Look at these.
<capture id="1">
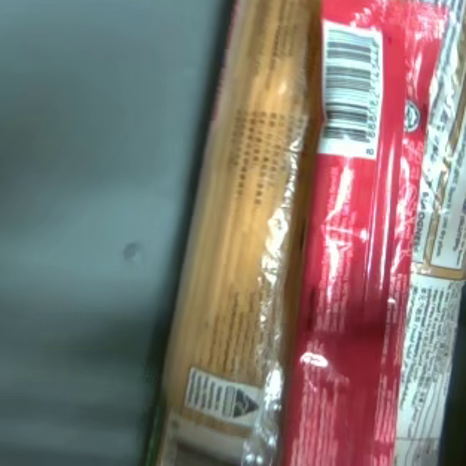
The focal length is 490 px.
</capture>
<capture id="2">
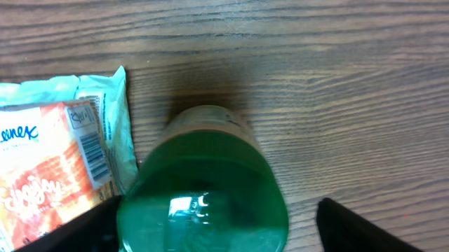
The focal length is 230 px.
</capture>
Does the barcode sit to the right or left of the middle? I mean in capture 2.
left
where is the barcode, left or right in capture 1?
right
